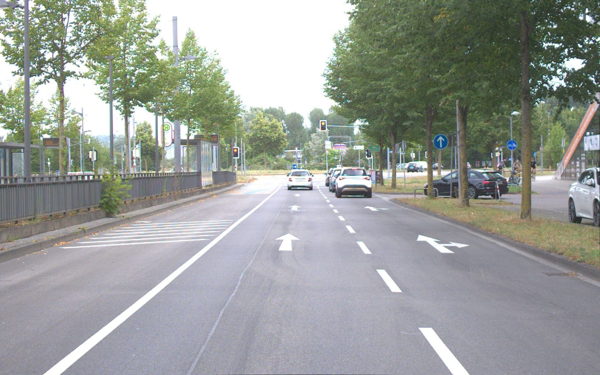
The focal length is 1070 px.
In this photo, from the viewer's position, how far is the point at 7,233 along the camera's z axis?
19.1m

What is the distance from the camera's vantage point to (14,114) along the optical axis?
217 ft

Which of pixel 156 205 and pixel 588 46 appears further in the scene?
pixel 156 205

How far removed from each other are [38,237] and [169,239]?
2.97 m

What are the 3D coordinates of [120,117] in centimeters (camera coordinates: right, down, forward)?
(-536, -197, 3236)

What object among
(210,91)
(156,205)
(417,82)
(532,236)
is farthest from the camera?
(210,91)

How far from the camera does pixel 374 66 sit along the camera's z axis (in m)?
46.4

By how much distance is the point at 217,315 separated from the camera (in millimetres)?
11132

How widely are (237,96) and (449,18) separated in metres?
39.7

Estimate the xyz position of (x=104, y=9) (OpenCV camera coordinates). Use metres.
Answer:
(-4.97, -4.43, 27.50)

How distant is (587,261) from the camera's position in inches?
651

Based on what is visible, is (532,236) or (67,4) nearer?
(532,236)

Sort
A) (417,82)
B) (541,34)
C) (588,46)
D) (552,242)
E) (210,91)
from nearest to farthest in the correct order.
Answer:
(552,242), (588,46), (541,34), (417,82), (210,91)

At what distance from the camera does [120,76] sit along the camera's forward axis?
106 feet

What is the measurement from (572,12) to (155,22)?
15.1 meters

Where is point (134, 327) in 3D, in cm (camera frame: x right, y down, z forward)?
(-153, 134, 1003)

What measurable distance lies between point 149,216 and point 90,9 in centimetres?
729

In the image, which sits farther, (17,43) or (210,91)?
(210,91)

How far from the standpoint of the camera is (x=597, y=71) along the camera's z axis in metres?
25.4

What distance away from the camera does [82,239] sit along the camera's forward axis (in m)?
22.5

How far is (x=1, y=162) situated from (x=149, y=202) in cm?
2619

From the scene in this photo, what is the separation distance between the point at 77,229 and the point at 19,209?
126 inches

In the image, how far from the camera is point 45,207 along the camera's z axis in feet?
73.7
